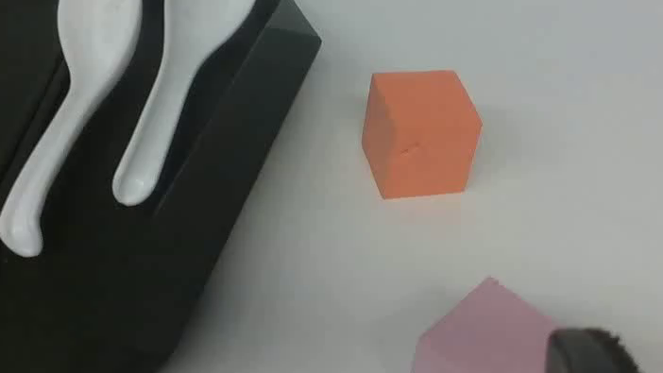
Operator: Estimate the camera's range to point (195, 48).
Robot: 367 millimeters.
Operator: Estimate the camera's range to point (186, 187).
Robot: 295 millimeters.
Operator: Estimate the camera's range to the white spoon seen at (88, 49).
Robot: 363 millimeters.
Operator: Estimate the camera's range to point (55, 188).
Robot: 317 millimeters.
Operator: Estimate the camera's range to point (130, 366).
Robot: 242 millimeters.
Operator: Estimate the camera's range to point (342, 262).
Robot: 304 millimeters.
